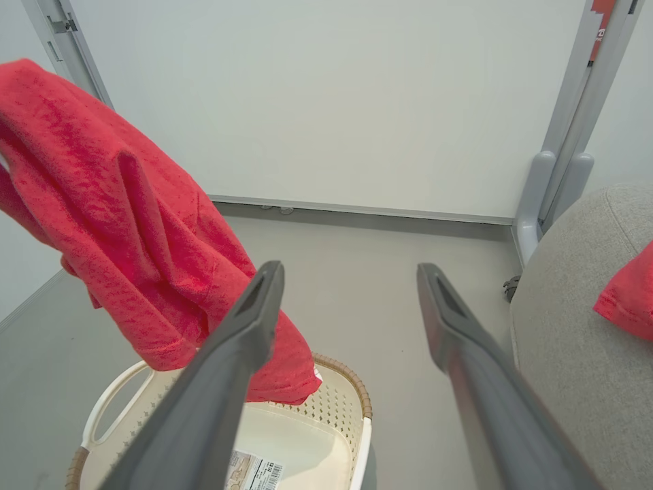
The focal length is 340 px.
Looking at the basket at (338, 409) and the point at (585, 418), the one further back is the basket at (338, 409).
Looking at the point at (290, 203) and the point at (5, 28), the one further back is the point at (290, 203).
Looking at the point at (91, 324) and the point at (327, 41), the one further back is the point at (91, 324).
